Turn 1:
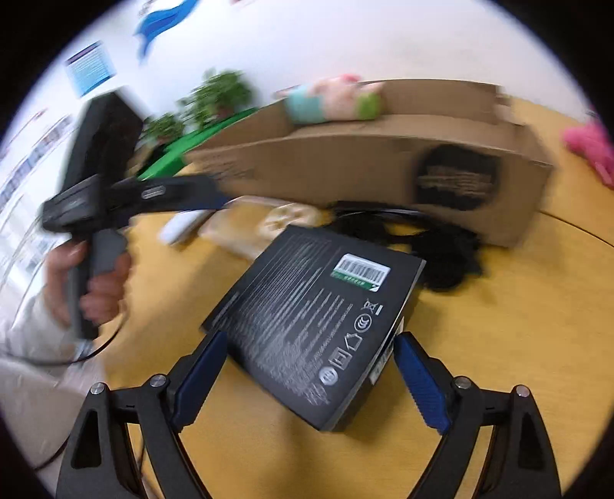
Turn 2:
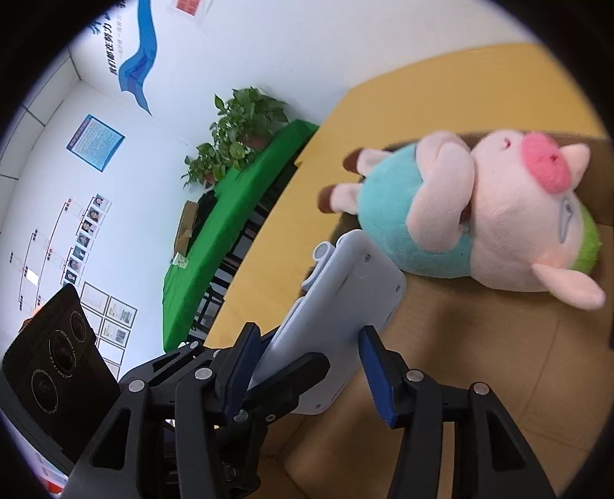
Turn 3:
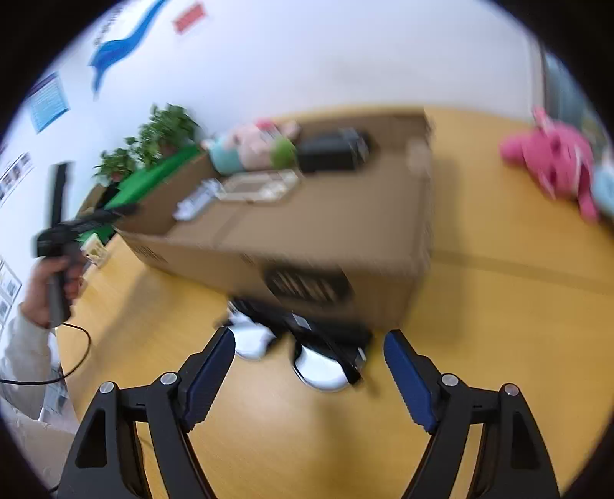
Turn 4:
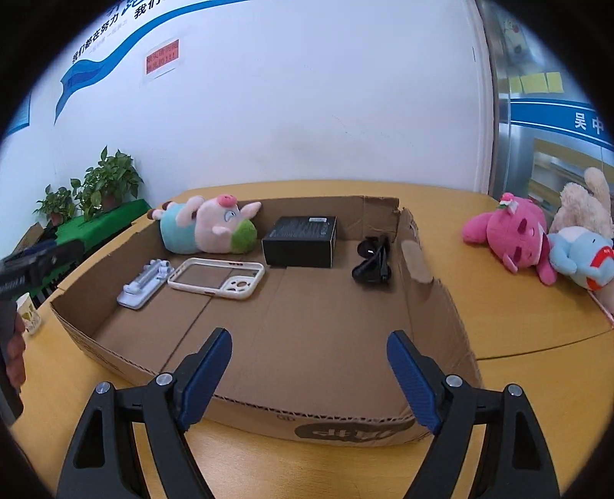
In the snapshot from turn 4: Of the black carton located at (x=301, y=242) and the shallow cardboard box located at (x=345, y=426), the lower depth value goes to the shallow cardboard box.
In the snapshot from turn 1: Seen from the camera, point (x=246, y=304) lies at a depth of 138 mm.
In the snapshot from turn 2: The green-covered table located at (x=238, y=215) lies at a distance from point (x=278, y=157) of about 310 mm.
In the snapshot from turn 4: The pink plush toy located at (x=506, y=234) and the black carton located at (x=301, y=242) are 350 mm apart.
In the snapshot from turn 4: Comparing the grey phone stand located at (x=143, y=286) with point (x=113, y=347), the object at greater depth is the grey phone stand located at (x=143, y=286).
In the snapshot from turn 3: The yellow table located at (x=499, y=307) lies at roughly 154 mm from the camera.
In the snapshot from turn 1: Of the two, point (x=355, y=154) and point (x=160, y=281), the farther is point (x=160, y=281).
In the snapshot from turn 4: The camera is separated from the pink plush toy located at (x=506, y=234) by 297 mm.
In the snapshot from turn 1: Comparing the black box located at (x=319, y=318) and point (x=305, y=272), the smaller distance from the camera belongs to the black box located at (x=319, y=318).
